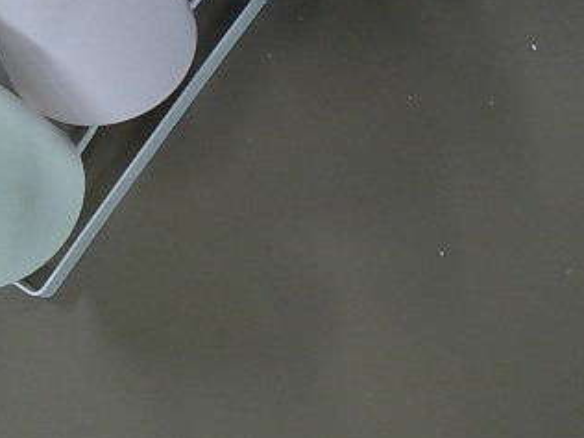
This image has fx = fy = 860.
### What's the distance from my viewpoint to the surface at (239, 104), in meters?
About 0.420 meters

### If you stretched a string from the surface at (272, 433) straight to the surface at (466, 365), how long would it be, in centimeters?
About 9.4 centimeters

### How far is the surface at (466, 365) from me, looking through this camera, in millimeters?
About 387 millimeters

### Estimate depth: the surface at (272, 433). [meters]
About 0.390 meters

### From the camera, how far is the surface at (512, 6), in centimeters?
About 41.6 centimeters

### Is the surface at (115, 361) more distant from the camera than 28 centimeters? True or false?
True

